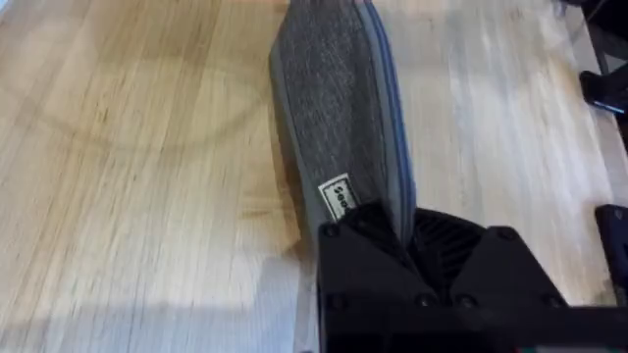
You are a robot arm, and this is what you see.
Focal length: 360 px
Operator: What's the distance to the point at x=91, y=163 from the camera position? Report lengths in mm.
Robot: About 232 mm
Operator: ok so the point at x=114, y=31 and the point at x=313, y=336, which one is further away from the camera in this shot
Robot: The point at x=114, y=31
Operator: Along the camera's optical axis, how much farther is the point at x=495, y=20 than the point at x=285, y=285? Report lengths in mm.
Robot: About 178 mm
Operator: I'm checking: the point at x=87, y=147 further than 100 mm from the camera? (Y/N)
Robot: Y
